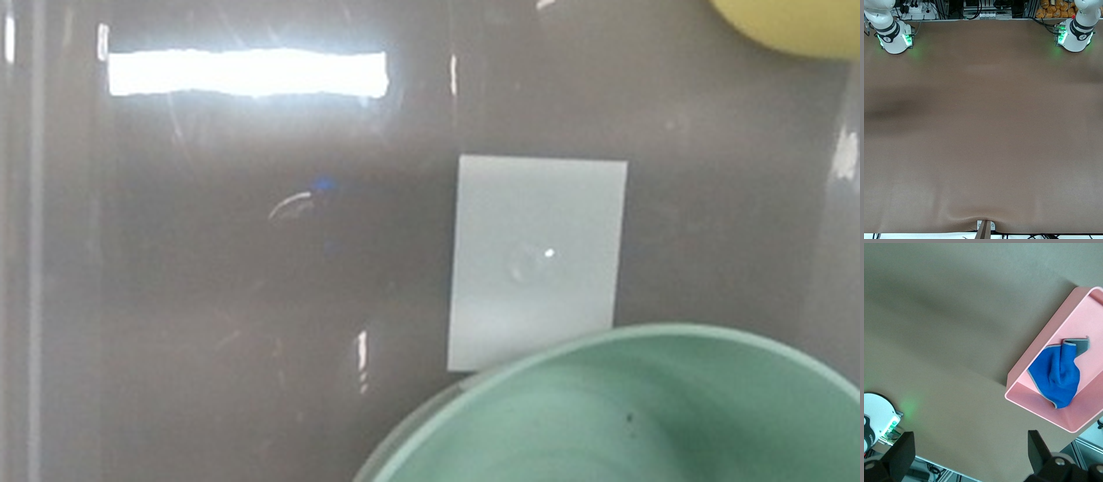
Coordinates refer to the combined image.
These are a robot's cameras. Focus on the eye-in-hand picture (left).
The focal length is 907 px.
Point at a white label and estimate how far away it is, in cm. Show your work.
Position in the image: (540, 259)
Endpoints: (454, 261), (617, 270)
Apparent size = sqrt((617 - 454)^2 + (270 - 261)^2) = 163 px
Real size ≈ 3.5 cm
Distance from the camera = focal length * real size / apparent size = 907 * 3.5 / 163 = 19.5 cm
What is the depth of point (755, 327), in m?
0.198
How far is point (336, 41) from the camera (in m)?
0.183
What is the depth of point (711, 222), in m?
0.193
